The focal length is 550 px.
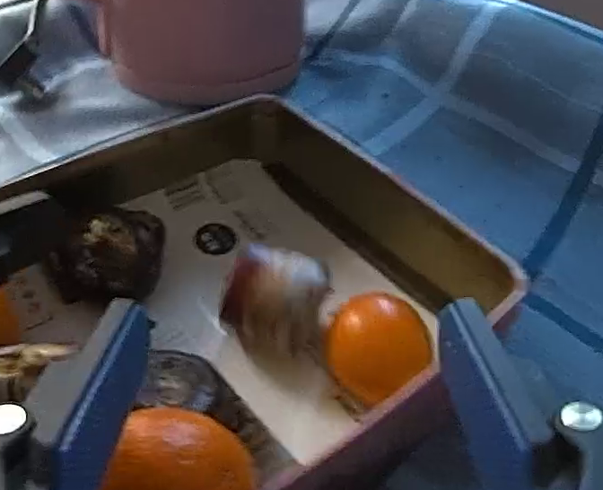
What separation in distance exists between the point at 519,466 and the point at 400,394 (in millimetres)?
68

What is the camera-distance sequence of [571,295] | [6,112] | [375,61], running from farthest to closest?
[375,61]
[6,112]
[571,295]

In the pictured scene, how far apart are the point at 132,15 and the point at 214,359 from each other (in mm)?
218

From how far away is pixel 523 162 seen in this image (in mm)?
292

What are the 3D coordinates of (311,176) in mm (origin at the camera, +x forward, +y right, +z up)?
(247, 5, 31)

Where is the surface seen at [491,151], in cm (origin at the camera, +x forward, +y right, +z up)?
(29.8, 10.9, 5.1)

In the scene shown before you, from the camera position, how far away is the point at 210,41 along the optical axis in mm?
303

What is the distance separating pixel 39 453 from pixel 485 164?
0.273 m

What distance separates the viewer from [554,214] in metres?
0.269

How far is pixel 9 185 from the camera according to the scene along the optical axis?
0.186 m

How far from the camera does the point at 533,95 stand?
306 millimetres

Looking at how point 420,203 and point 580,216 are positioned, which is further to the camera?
point 580,216

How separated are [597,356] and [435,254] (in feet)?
0.286

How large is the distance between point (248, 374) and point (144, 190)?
0.096m

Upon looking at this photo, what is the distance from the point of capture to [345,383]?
6.91 inches

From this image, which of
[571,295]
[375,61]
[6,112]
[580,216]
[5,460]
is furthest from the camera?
[375,61]

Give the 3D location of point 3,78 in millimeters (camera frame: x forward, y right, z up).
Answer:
(294, -186, 98)

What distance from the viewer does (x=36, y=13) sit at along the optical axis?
0.345m

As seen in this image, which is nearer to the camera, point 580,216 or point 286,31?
point 580,216

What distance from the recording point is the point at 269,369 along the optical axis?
0.194 m

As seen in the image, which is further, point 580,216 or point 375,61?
point 375,61

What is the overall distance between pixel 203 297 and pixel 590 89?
0.260 m

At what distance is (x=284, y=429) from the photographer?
177 millimetres
